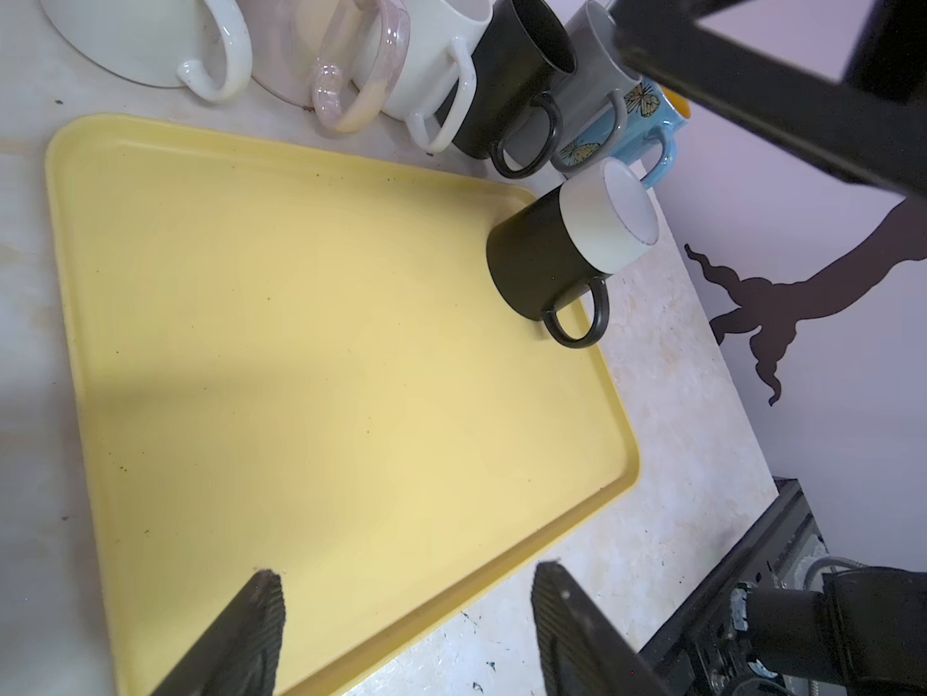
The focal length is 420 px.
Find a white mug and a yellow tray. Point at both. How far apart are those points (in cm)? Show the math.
White mug: pixel (145, 35), depth ≈ 21.3 cm
Yellow tray: pixel (338, 425), depth ≈ 23.3 cm
Difference across the image ≈ 21.0 cm
Depth difference = 23.3 - 21.3 = 2.0 cm
Straight-line distance = √(difference across the image² + depth difference²) = √(21.0² + 2.0²) = 21.1 cm
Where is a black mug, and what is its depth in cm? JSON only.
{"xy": [522, 53], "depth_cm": 31.6}
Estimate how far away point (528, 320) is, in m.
0.360
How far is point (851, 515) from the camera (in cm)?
56.1
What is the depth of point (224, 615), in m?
0.079
